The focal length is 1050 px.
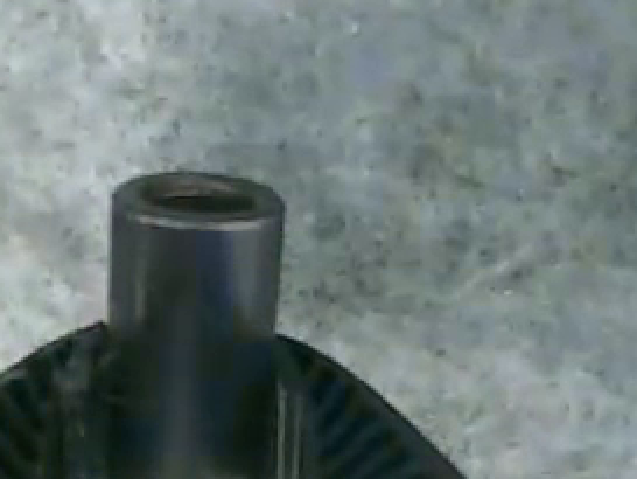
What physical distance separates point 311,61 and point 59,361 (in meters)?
0.049

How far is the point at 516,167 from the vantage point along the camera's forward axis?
13.7 centimetres

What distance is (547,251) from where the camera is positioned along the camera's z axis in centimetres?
14.0

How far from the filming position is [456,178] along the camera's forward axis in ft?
0.452

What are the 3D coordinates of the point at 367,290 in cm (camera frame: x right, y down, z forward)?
(0.7, 0.7, 14.2)

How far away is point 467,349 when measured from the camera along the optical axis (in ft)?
0.471

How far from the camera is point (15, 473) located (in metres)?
0.103

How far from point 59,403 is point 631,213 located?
0.076 meters

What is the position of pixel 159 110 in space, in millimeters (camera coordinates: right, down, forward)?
(-21, -17, 135)

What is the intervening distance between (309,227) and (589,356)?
0.135 ft

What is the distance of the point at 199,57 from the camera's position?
5.24 inches

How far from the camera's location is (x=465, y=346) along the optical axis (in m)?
0.144

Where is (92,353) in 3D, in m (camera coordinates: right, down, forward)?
(-0.026, 0.013, 0.119)

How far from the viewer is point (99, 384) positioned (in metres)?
0.118

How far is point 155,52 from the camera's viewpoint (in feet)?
0.436

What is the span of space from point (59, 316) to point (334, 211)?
0.131 feet
